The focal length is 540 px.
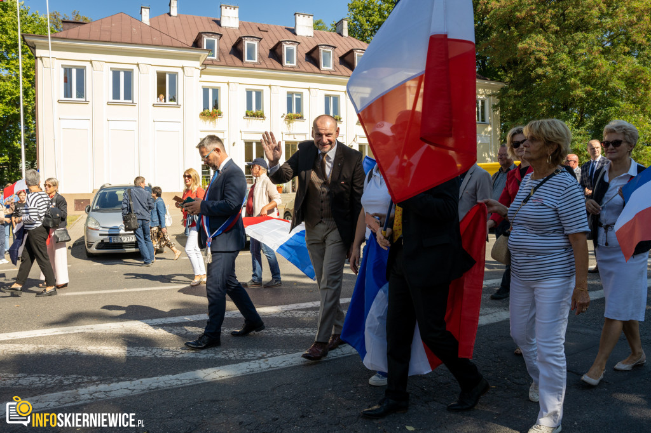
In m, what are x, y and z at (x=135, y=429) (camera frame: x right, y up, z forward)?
(-1.22, -1.37, 3.45)

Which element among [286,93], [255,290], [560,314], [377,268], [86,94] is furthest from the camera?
[286,93]

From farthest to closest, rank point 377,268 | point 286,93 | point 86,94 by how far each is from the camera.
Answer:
1. point 286,93
2. point 86,94
3. point 377,268

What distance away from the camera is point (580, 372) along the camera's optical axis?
438 centimetres

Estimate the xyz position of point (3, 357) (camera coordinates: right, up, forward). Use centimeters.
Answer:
(-297, -131, 496)

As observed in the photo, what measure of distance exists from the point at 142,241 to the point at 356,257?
8.12 metres

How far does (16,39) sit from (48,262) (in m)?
35.7

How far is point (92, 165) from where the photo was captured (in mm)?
28797

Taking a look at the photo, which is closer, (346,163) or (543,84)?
(346,163)

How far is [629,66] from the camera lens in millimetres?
28531

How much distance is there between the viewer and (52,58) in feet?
91.6

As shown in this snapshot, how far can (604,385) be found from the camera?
4.10 meters

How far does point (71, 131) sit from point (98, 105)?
197 centimetres

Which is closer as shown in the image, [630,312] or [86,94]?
[630,312]

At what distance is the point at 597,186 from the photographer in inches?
181

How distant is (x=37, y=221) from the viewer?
8.11m

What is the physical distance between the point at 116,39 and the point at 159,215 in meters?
20.4

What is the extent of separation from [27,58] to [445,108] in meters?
43.7

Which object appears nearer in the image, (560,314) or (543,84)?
(560,314)

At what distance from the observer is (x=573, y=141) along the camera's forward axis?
2962 cm

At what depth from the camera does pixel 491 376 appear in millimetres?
4297

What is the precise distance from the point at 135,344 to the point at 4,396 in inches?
55.4

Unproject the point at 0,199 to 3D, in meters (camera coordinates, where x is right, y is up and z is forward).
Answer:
(-8.54, 0.44, 14.15)
